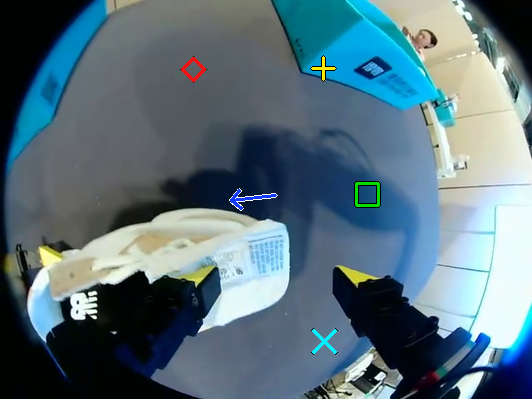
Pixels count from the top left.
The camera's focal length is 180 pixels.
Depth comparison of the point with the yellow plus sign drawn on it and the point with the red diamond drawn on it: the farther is the point with the yellow plus sign drawn on it.
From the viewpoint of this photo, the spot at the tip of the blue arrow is 7 in away.
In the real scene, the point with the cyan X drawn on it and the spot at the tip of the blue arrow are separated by 11 in, point to point.
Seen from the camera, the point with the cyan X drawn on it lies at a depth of 9 in.
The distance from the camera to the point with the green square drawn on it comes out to 10 in.
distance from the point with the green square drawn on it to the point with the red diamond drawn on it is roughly 12 in
